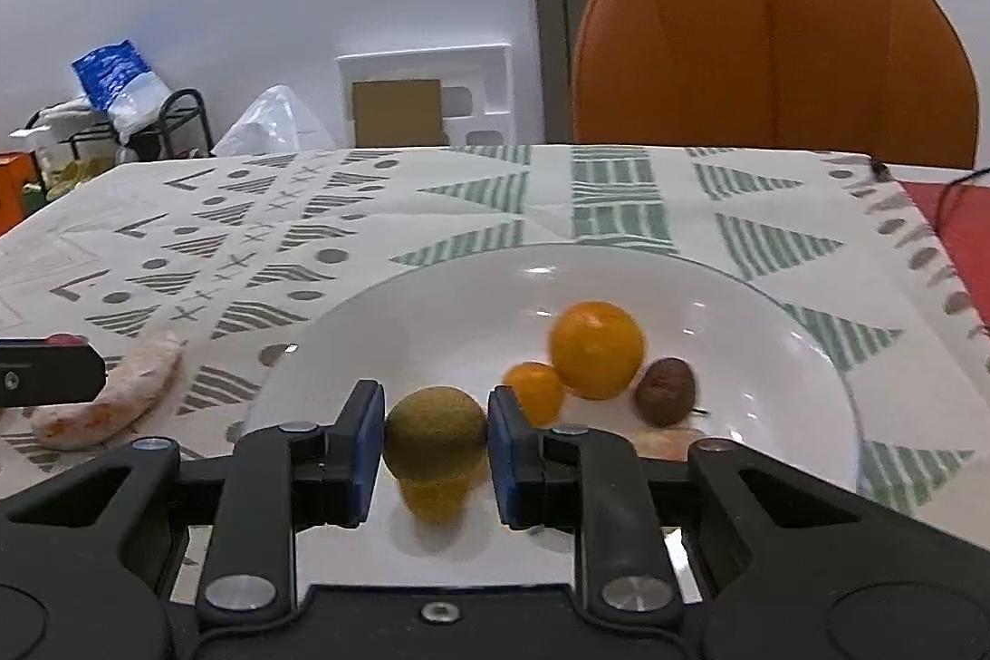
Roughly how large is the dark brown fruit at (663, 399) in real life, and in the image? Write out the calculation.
True size ~ 2.6 cm
Opposite edges: (650, 423), (685, 361)
Size in the image = sqrt((685 - 650)**2 + (423 - 361)**2) = 71 px
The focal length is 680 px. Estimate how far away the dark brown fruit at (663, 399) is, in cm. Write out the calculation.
Distance = focal length * true size / size in the image = 680 * 2.6 / 71 = 24.9 cm
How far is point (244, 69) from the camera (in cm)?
186.0
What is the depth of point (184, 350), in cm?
31.5
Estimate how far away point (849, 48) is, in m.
0.635
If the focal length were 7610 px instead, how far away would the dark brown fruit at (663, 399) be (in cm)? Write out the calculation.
Distance = focal length * true size / size in the image = 7610 * 2.6 / 71 = 278.7 cm
